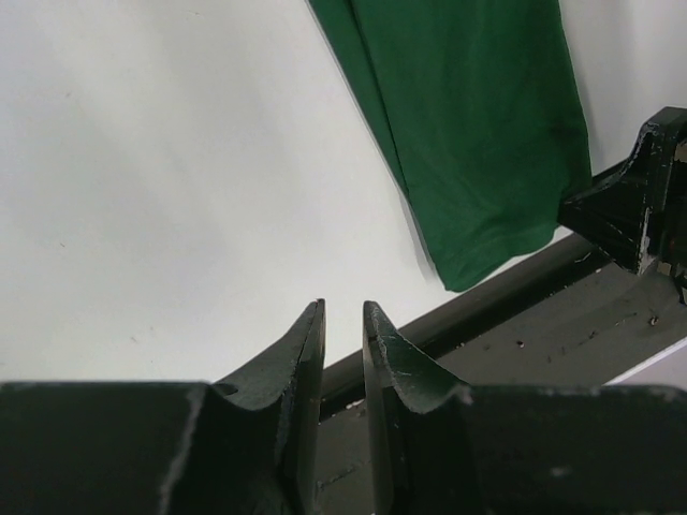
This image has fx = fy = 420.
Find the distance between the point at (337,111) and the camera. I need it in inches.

about 10.7 in

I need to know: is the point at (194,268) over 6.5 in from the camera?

yes

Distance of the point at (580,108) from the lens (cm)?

about 29.4 cm

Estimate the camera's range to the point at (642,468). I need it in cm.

about 3.0 cm

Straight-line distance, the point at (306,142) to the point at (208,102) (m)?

about 0.064 m

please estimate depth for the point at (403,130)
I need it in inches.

about 10.8 in

